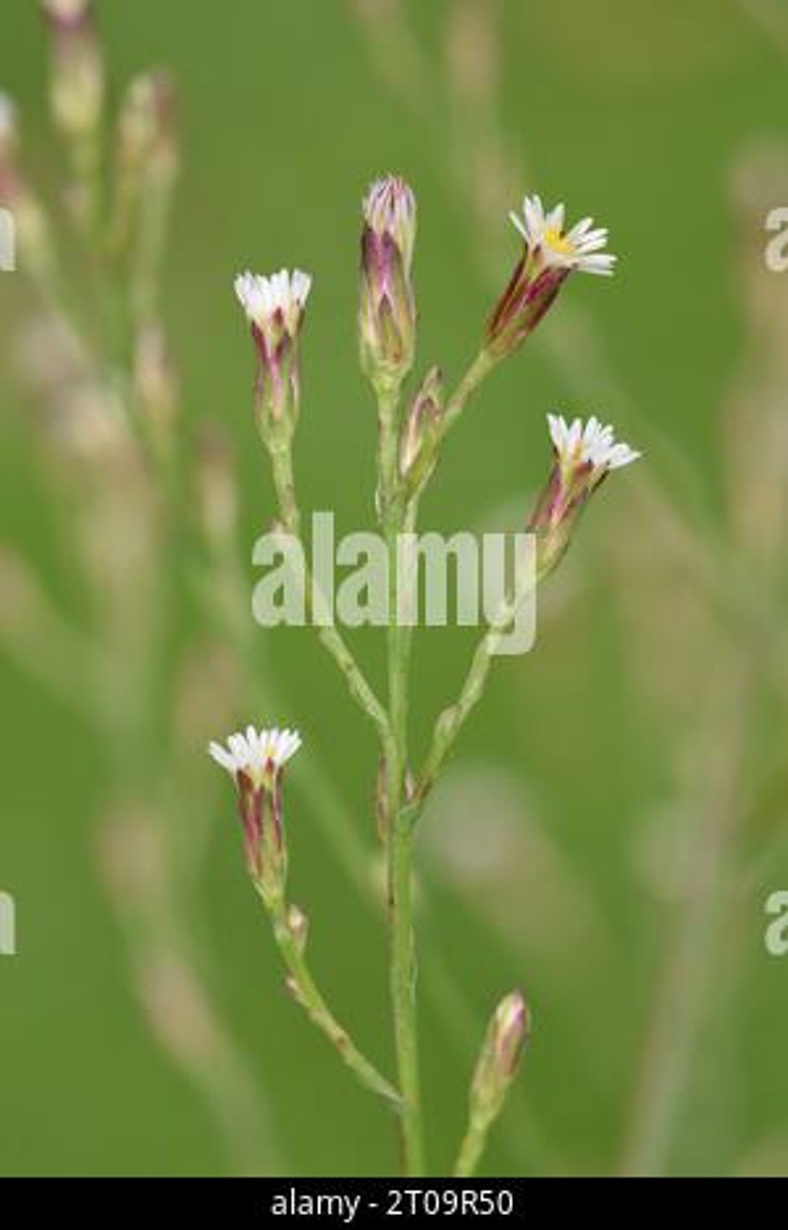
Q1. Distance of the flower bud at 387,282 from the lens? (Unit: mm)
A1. It's roughly 157 millimeters from the lens.

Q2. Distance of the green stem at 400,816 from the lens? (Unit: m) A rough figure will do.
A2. Roughly 0.15 meters.

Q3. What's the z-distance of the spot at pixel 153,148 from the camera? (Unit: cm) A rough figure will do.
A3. That's 20 centimeters.

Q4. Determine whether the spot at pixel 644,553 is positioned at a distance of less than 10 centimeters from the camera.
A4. no

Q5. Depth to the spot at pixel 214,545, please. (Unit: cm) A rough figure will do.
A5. The spot at pixel 214,545 sits about 19 centimeters away.

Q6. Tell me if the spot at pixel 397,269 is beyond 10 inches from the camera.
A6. no

